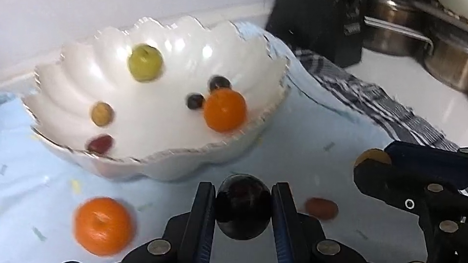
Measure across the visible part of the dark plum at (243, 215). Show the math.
Actual size ~ 2.9 cm
Edge pixels: (243, 173), (243, 240)
Size in the image = 240 - 173 = 67 px
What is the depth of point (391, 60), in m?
0.517
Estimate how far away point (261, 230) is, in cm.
12.2
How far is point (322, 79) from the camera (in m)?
0.432
